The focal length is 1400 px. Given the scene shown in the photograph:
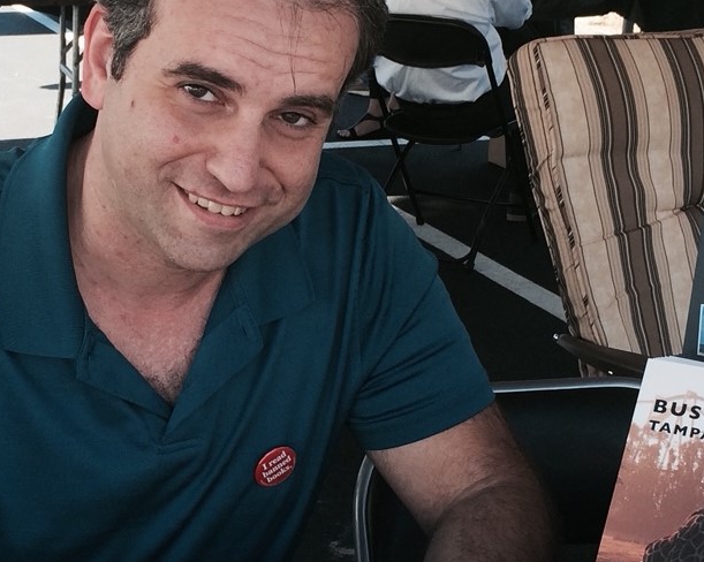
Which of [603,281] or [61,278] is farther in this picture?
[603,281]

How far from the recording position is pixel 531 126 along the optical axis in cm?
302

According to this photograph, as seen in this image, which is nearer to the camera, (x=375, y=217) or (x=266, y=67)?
(x=266, y=67)

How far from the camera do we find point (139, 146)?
1476mm

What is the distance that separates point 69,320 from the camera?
1.47m

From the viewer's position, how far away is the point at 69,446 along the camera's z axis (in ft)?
4.82

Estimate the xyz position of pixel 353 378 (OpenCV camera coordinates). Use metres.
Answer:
(0.00, 0.12, 1.67)

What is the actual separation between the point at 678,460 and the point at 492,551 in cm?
39

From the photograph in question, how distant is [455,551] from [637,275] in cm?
161

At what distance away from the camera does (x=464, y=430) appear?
66.1 inches

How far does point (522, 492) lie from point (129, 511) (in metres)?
0.44

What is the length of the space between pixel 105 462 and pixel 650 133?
1926 millimetres

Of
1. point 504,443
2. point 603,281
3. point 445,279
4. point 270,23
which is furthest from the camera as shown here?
point 445,279

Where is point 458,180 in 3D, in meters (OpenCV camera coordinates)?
(0.50, -0.47, 6.57)

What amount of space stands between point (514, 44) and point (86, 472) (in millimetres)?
5078

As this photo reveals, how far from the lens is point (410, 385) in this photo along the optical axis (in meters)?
1.69

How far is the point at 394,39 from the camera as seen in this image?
196 inches

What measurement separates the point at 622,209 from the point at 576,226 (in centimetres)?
13

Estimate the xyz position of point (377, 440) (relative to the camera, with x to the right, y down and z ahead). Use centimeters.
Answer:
(3, 19, 170)

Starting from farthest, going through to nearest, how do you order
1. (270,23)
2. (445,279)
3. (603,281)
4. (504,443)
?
(445,279), (603,281), (504,443), (270,23)

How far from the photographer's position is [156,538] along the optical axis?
1.54m

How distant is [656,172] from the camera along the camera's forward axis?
3096 millimetres

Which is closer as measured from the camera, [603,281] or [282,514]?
[282,514]
